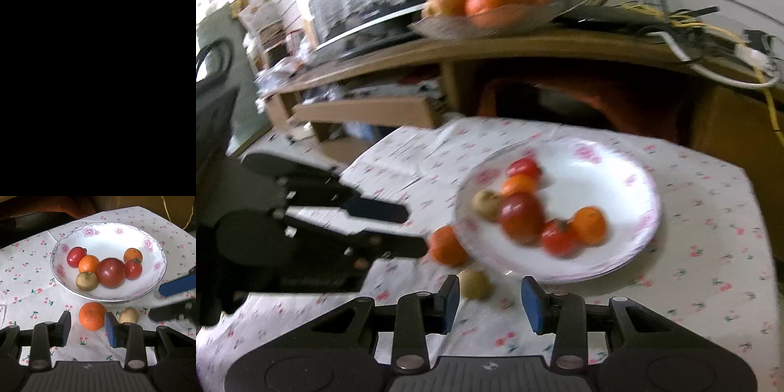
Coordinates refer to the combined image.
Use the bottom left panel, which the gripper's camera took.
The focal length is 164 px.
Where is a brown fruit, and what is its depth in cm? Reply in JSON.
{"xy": [86, 281], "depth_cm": 21.9}
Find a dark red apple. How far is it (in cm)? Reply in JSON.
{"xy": [111, 273], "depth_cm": 21.7}
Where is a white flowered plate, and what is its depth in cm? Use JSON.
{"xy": [157, 247], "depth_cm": 25.9}
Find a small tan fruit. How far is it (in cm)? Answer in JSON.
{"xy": [128, 315], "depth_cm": 19.3}
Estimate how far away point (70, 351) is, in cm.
18.5
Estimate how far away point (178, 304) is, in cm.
13.4
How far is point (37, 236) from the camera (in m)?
0.358
